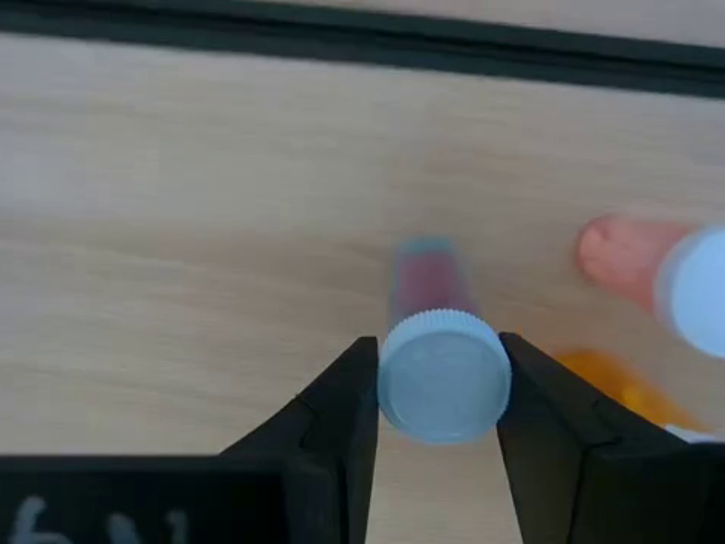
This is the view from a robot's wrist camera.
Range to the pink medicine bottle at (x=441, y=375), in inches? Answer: 3.4 in
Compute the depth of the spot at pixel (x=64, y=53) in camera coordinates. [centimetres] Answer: 16.9 cm
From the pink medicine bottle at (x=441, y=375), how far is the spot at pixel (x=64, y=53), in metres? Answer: 0.171 m
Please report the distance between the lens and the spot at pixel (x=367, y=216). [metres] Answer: 0.168 m
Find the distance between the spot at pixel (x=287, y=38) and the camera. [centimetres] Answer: 16.3 cm
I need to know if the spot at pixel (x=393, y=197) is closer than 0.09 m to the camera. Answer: no
